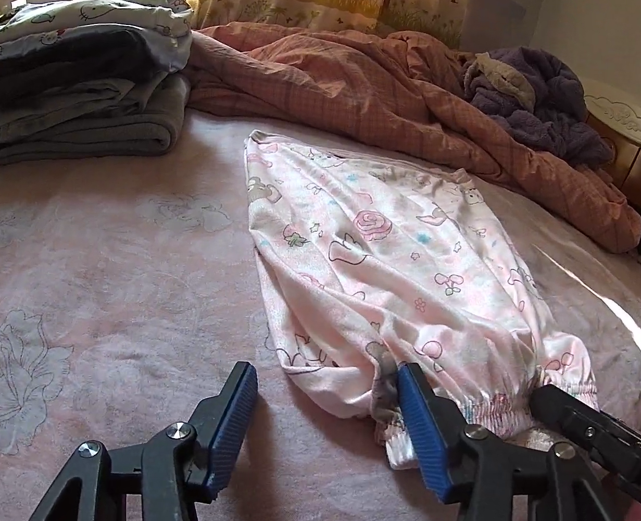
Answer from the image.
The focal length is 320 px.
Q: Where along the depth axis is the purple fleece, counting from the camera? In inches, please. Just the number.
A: 22.7
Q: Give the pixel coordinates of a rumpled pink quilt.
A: (379, 74)
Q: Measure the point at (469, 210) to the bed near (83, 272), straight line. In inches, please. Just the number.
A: 13.3
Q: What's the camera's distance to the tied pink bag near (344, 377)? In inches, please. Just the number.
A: Not found
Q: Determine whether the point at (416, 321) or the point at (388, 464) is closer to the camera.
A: point at (388, 464)
